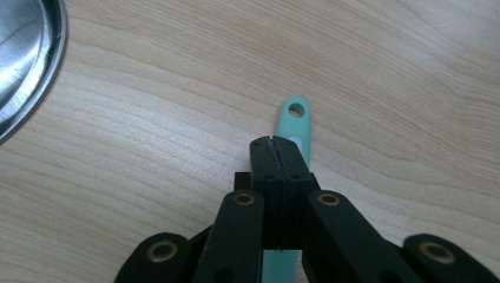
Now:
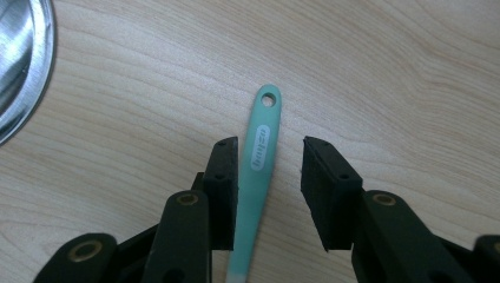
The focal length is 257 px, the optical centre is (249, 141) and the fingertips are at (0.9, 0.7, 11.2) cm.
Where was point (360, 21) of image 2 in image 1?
[381, 41]
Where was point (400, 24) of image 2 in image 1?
[420, 44]
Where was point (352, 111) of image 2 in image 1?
[389, 126]
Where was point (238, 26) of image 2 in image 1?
[261, 43]
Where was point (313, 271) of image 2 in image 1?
out of view
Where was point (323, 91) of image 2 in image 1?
[355, 106]
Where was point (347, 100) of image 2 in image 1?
[382, 115]
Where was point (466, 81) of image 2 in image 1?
out of view
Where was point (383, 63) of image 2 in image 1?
[413, 79]
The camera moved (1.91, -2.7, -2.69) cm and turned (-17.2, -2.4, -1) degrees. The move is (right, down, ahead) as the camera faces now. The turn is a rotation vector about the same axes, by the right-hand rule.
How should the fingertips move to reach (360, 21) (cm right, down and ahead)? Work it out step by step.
In image 1: (381, 41)
Lens distortion: small
Without the rotation = (381, 41) rotated by (17.2, 2.4, 1) degrees = (425, -64)
Disparity in y = -64 - 21 = -85 px
Pixels from centre = -64 - 141 = -205 px
Depth = (focal length * move down - pixels from centre * move ahead) / disparity = (257 * (-2.7) - (-205) * (-2.69)) / (-85) = (-693.9 - 551.45) / (-85) = -1245.35 / (-85) = 14.7 cm
Right of the camera = (x - centre x) * depth / focal length = (360 - 249) * 14.7 / 257 = 6.3 cm
Down from the camera = (y - centre y) * depth / focal length = (21 - 141) * 14.7 / 257 = -6.9 cm
Offset = (right, down, depth) - fingertips = (6.3, -6.9, 14.7) - (0.9, 0.7, 11.2) = (5.4, -7.6, 3.5) cm
Is that point where the fingertips would close? no
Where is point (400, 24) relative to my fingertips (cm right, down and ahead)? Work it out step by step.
In image 1: (420, 44)
Lens distortion: small
Without the rotation = (420, 44) rotated by (17.2, 2.4, 1) degrees = (473, -60)
Disparity in y = -60 - 24 = -84 px
Pixels from centre = -60 - 141 = -201 px
Depth = (focal length * move down - pixels from centre * move ahead) / disparity = (257 * (-2.7) - (-201) * (-2.69)) / (-84) = (-693.9 - 540.69) / (-84) = -1234.59 / (-84) = 14.7 cm
Right of the camera = (x - centre x) * depth / focal length = (400 - 249) * 14.7 / 257 = 8.6 cm
Down from the camera = (y - centre y) * depth / focal length = (24 - 141) * 14.7 / 257 = -6.7 cm
Offset = (right, down, depth) - fingertips = (8.6, -6.7, 14.7) - (0.9, 0.7, 11.2) = (7.7, -7.4, 3.5) cm
Is that point where the fingertips would close? no
